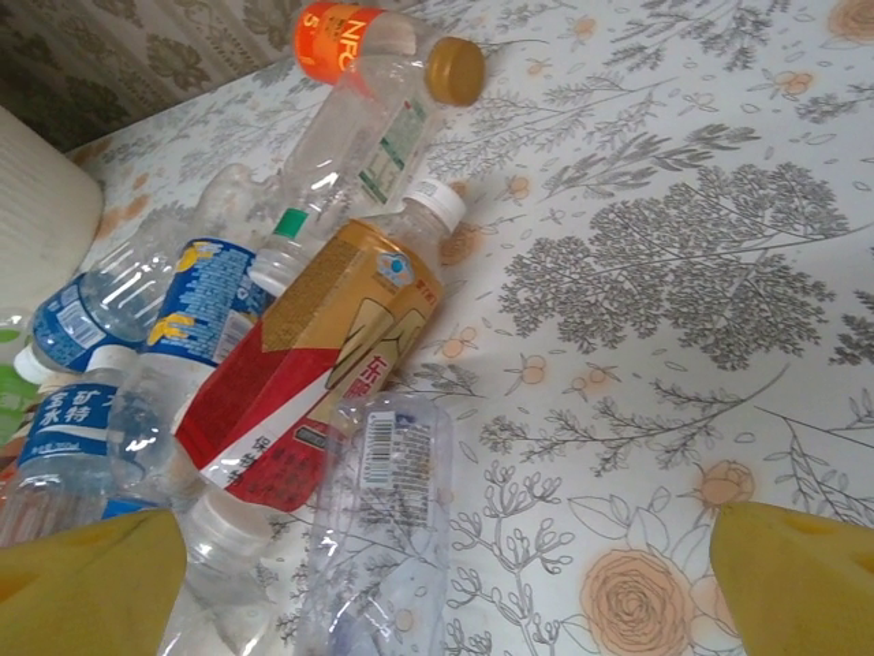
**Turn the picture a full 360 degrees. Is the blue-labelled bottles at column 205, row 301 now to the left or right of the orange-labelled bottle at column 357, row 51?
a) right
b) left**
b) left

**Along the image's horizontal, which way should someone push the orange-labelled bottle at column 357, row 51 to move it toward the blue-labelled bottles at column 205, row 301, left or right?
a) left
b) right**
a) left

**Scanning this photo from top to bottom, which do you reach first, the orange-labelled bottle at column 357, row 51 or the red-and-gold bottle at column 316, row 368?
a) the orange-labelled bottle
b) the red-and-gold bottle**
a) the orange-labelled bottle

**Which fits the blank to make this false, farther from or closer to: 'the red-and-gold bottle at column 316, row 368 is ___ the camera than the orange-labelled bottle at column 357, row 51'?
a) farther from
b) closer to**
a) farther from

